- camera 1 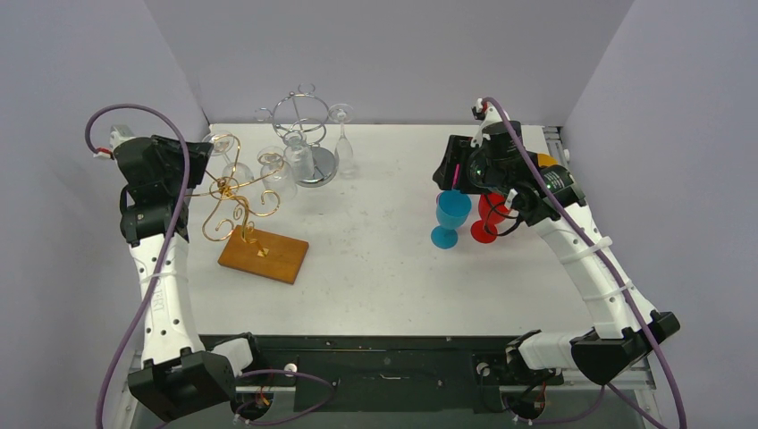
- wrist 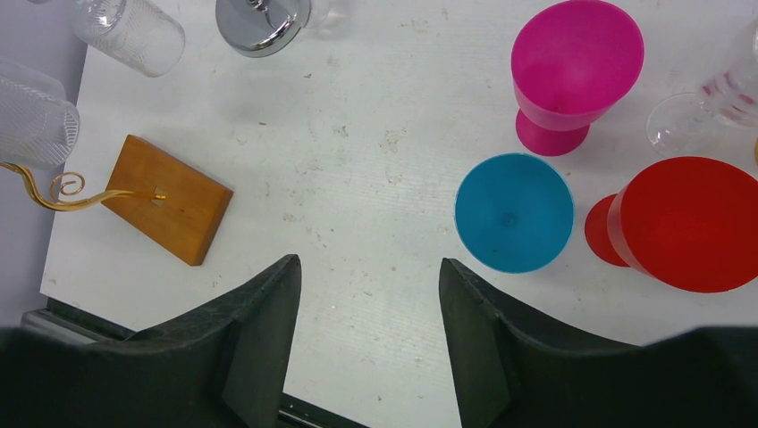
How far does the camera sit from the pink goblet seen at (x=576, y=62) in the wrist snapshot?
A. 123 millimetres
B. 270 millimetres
B
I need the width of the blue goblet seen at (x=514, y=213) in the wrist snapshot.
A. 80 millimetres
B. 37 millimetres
A
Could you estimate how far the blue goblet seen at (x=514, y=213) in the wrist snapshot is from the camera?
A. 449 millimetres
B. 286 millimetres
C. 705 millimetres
B
